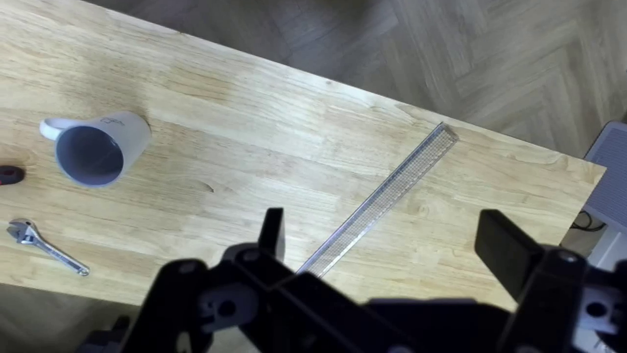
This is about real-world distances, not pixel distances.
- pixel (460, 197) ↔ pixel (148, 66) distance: 579 millimetres
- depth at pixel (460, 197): 677 millimetres
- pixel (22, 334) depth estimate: 1528 millimetres
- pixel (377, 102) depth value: 593 millimetres
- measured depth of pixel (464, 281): 753 millimetres
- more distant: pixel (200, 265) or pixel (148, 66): Pixel (148, 66)
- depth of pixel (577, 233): 1621 millimetres
